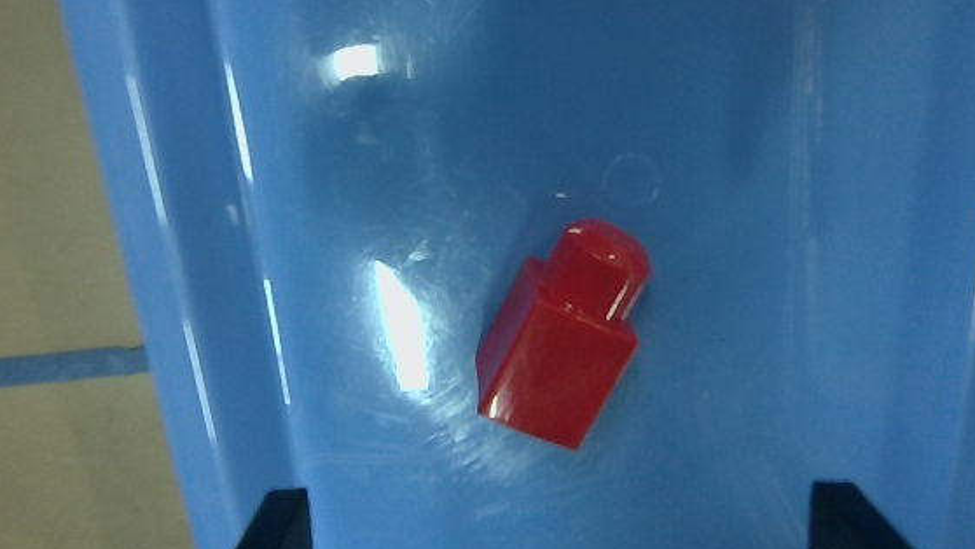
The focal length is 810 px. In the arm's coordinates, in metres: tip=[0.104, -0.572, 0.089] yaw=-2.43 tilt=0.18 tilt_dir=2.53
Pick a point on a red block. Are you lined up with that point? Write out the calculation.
Red block: pixel (554, 355)
Spot straight below the gripper: (531, 375)
Gap right in the image ~ 0.007 m
Gap up in the image ~ 0.005 m
Image right, in the arm's axes = (cos(yaw), sin(yaw)) = (cos(-2.43), sin(-2.43)) = (-0.757, -0.653)
Image up, in the arm's axes = (-sin(yaw), cos(yaw)) = (0.653, -0.757)
Move = gap right * image right + gap up * image up = 0.007 * (-0.757, -0.653) + 0.005 * (0.653, -0.757) = (-0.002, -0.008) m
New position = tip + move = (0.104, -0.572) + (-0.002, -0.008) = (0.102, -0.580) m
Distance to move = sqrt((-0.002)**2 + (-0.008)**2) = 0.008 m
Lined up (within 0.02 m)? 0.008 < 0.02, so yes
